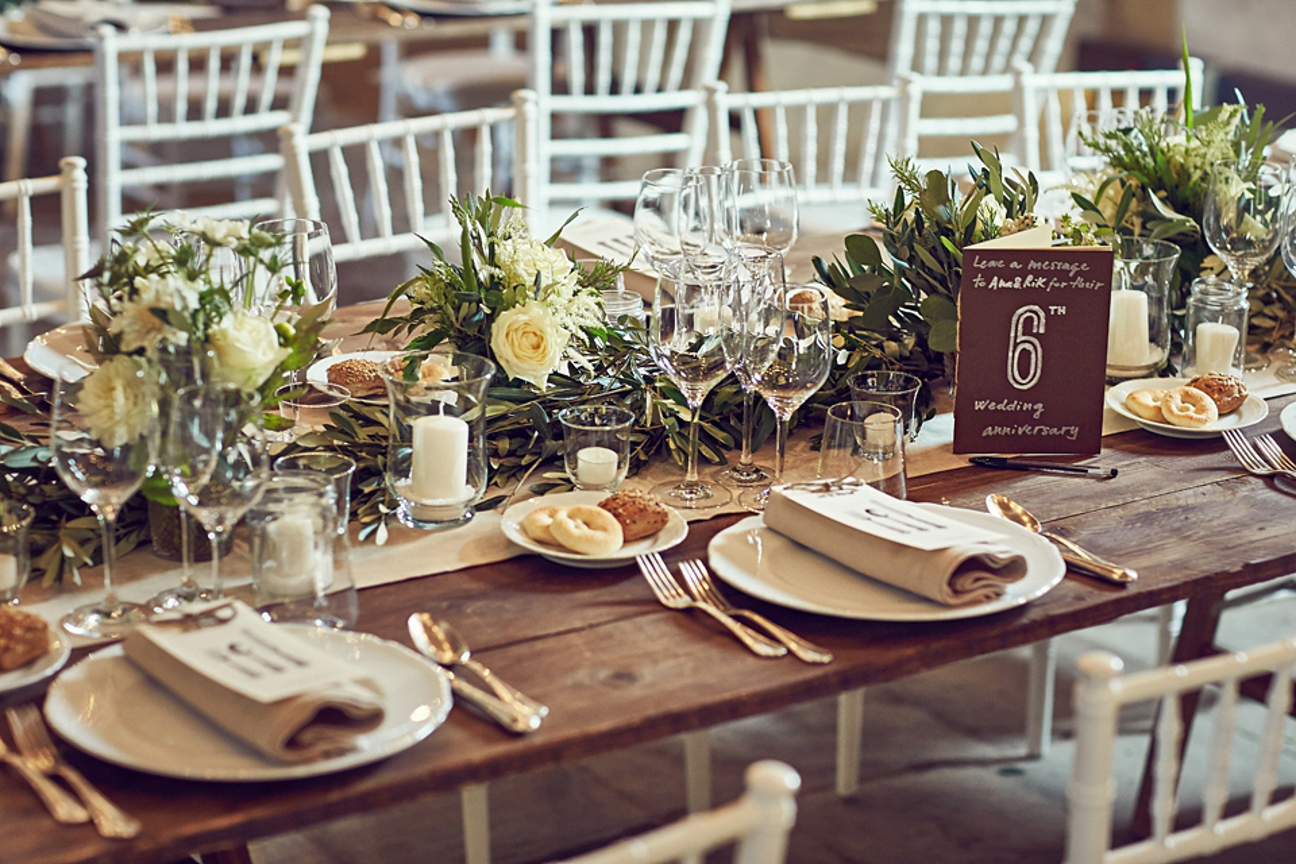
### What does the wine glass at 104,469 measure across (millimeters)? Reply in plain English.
The wine glass at 104,469 is approximately 69 millimeters in width.

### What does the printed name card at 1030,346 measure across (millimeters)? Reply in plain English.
The printed name card at 1030,346 is approximately 132 millimeters in width.

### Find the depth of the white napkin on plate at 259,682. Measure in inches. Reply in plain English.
Relative to the camera, the white napkin on plate at 259,682 sits at a depth of 59.9 inches.

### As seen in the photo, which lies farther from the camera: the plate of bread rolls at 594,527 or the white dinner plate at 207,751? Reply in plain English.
Checking the plate of bread rolls at 594,527 against the white dinner plate at 207,751, the farther from the camera turns out to be the plate of bread rolls.

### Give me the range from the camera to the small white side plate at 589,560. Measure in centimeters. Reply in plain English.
The camera is separated from the small white side plate at 589,560 by 177.4 centimeters.

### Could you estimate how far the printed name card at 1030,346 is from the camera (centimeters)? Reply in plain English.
The printed name card at 1030,346 is at a depth of 203.0 centimeters.

